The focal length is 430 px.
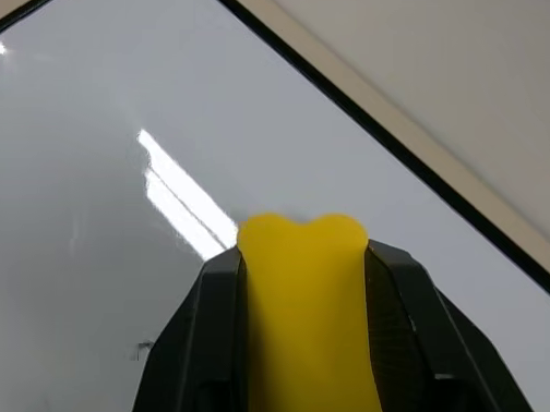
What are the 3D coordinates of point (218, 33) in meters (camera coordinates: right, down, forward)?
(-0.017, -0.053, 0.133)

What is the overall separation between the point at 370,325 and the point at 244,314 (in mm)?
26

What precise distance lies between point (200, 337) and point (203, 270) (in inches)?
0.71

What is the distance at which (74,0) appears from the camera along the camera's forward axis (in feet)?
0.445

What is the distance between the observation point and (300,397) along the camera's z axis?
0.083 meters

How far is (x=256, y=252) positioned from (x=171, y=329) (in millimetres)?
30

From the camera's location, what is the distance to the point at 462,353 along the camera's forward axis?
6.5 cm

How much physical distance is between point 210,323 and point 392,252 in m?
0.041

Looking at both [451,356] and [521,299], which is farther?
[521,299]

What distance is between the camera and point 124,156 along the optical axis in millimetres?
122

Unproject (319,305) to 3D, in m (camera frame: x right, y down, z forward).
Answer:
(0.009, 0.021, 0.089)

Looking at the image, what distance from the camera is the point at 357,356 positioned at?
8.6 centimetres

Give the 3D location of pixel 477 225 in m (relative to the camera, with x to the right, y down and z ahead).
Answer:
(0.058, 0.006, 0.125)

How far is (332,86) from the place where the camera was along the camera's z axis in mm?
138

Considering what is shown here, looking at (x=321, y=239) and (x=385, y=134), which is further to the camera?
(x=385, y=134)

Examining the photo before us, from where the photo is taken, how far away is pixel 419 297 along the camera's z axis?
0.072m

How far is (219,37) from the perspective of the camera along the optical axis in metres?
0.133

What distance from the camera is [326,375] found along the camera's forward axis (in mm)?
84

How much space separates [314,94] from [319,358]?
77 mm

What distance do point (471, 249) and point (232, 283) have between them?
70 mm

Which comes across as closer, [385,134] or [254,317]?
[254,317]

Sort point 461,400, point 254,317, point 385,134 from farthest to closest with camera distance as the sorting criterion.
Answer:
point 385,134, point 254,317, point 461,400

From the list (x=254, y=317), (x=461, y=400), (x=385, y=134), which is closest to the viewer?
(x=461, y=400)
